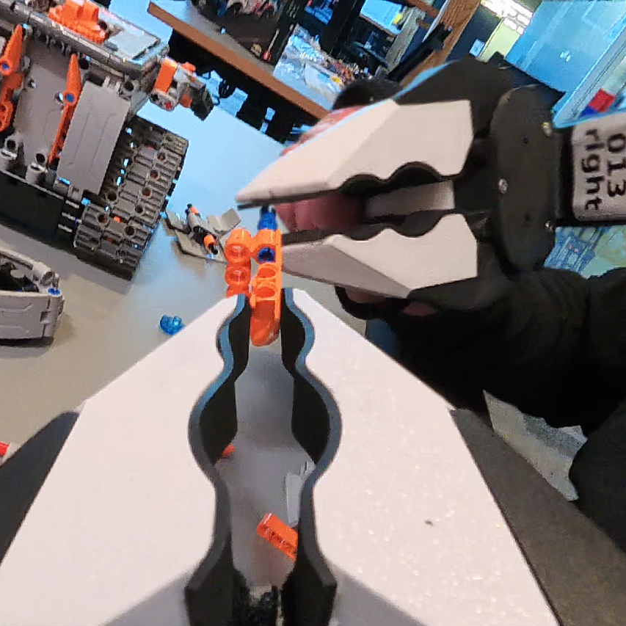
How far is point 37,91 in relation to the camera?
0.310 meters

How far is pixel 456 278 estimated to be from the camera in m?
0.227

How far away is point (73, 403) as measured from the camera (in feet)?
0.847

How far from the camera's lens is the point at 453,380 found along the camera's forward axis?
1.380 feet

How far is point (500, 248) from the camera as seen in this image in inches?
9.53

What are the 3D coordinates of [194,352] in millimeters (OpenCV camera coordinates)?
(-22, 8, 107)

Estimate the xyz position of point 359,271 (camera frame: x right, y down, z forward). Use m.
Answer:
(0.014, -0.012, 0.194)

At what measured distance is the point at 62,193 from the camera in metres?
0.326

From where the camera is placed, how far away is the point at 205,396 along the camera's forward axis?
3.77 inches

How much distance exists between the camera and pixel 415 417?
9.4 centimetres

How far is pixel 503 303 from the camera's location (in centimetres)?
37.6

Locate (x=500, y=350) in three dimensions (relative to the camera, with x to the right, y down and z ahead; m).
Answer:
(0.122, 0.028, 0.399)
